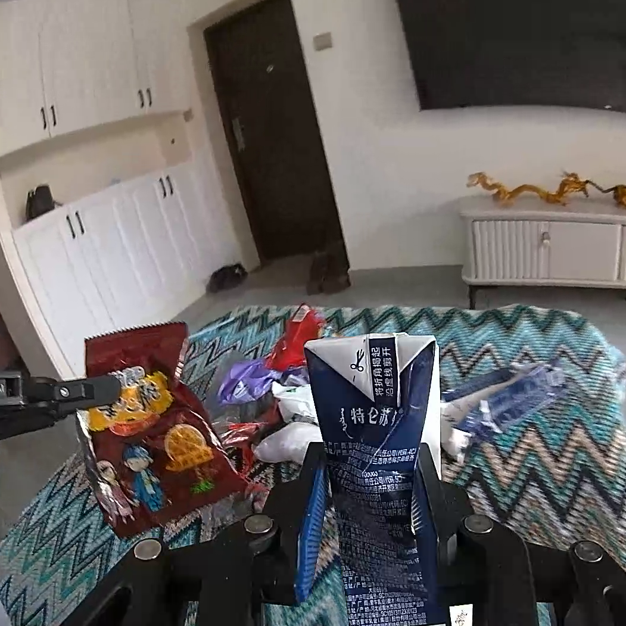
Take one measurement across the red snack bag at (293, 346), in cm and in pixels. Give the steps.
Real span ≈ 7.4 cm
Edge pixels: (279, 371), (315, 310)
Apparent span = √((315 - 279)² + (371 - 310)²) = 71 px
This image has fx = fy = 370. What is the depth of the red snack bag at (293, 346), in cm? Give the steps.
Distance = focal length · real span / apparent span = 370 · 7.4 / 71 = 38.6 cm
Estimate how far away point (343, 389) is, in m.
0.099
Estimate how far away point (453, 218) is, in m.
1.504
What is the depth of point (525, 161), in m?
1.247
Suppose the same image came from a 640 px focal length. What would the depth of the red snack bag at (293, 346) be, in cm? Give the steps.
Distance = focal length · real span / apparent span = 640 · 7.4 / 71 = 66.7 cm
